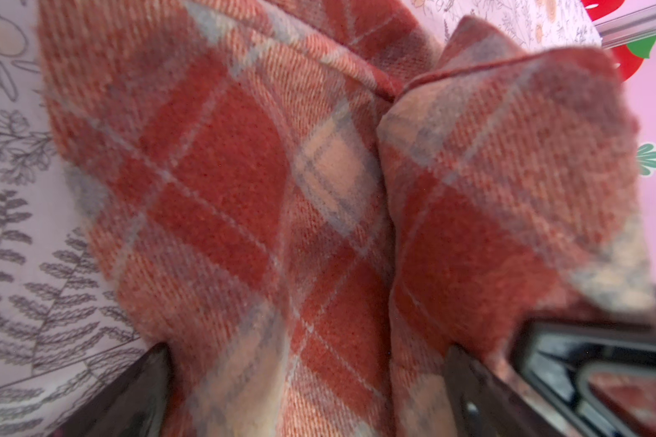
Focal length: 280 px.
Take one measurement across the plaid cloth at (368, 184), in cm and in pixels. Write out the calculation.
True span ≈ 15.9 cm
Edges: (69, 185), (636, 184)
Span in pixels = √((636 - 69)² + (185 - 184)²) = 567 px
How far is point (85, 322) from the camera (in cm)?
8.6
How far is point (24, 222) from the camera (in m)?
0.078
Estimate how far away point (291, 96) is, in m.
0.113
